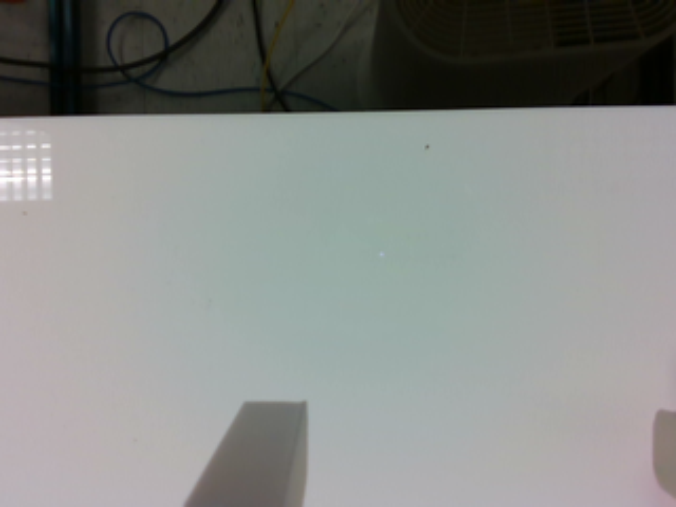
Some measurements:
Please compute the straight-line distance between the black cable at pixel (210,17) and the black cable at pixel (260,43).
approx. 10.7cm
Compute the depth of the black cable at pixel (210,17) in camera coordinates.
approx. 122.3cm
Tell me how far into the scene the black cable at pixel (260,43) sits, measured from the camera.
approx. 121.9cm
